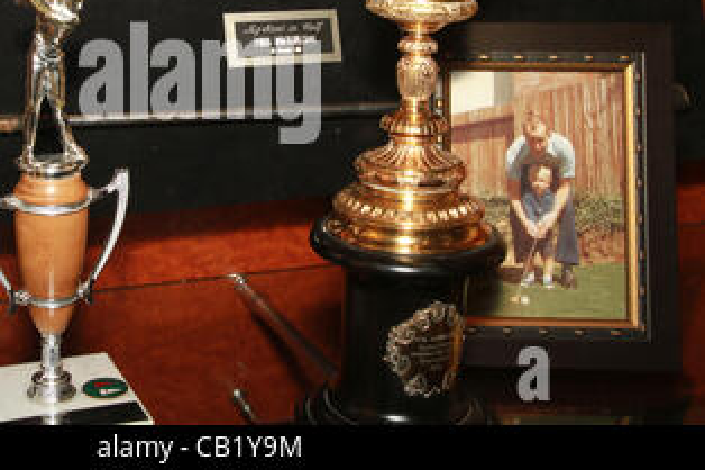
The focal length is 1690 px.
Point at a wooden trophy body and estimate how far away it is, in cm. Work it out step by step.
Location: (52, 266)
Edge pixels: (52, 178), (52, 401)
Apparent size = 401 − 178 = 223 px
Actual size ≈ 17.1 cm
Depth = focal length × actual size / apparent size = 1690 × 17.1 / 223 = 129.6 cm
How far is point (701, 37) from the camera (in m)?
1.715
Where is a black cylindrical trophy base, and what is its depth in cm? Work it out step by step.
Location: (400, 336)
Edge pixels: (373, 423), (423, 257)
Apparent size = √((423 − 373)² + (423 − 257)²) = 173 px
Actual size ≈ 13.4 cm
Depth = focal length × actual size / apparent size = 1690 × 13.4 / 173 = 130.9 cm
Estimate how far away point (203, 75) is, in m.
1.568
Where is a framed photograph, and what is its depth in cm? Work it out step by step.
Location: (569, 192)
Edge pixels: (546, 25), (596, 367)
Apparent size = √((596 − 546)² + (367 − 25)²) = 346 px
Actual size ≈ 30.1 cm
Depth = focal length × actual size / apparent size = 1690 × 30.1 / 346 = 147.0 cm
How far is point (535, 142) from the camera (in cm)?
148.4
